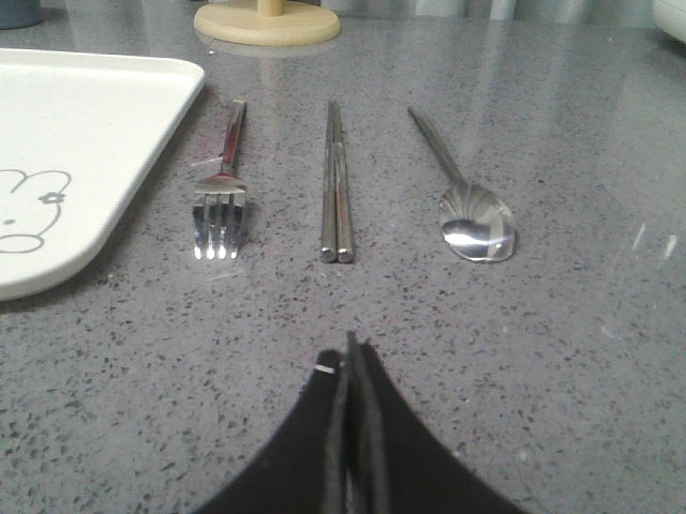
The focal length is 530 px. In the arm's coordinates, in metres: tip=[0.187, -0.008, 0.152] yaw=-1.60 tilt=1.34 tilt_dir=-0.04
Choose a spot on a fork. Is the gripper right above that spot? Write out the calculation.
Fork: pixel (219, 203)
Where the gripper would land: (352, 504)
Offset right in the picture ≈ -0.059 m
Offset up in the picture ≈ 0.136 m
Picture right, in the arm's axes = (cos(yaw), sin(yaw)) = (cos(-1.60), sin(-1.60)) = (-0.029, -1.000)
Picture up, in the arm's axes = (-sin(yaw), cos(yaw)) = (1.000, -0.029)
Move = offset right × picture right + offset up × picture up = -0.059 × (-0.029, -1.000) + 0.136 × (1.000, -0.029) = (0.138, 0.055) m
Target = tip + move = (0.187, -0.008) + (0.138, 0.055) = (0.325, 0.047) m
Length of the move = √(0.138² + 0.055²) = 0.149 m
Lined up (within 0.02 m)? 0.149 ≥ 0.02, so no
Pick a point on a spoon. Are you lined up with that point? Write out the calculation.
Spoon: pixel (471, 218)
Where the gripper would land: (352, 504)
Offset right in the picture ≈ 0.062 m
Offset up in the picture ≈ 0.145 m
Picture right, in the arm's axes = (cos(yaw), sin(yaw)) = (cos(-1.60), sin(-1.60)) = (-0.029, -1.000)
Picture up, in the arm's axes = (-sin(yaw), cos(yaw)) = (1.000, -0.029)
Move = offset right × picture right + offset up × picture up = 0.062 × (-0.029, -1.000) + 0.145 × (1.000, -0.029) = (0.143, -0.066) m
Target = tip + move = (0.187, -0.008) + (0.143, -0.066) = (0.330, -0.074) m
Length of the move = √(0.143² + (-0.066)²) = 0.157 m
Lined up (within 0.02 m)? 0.157 ≥ 0.02, so no
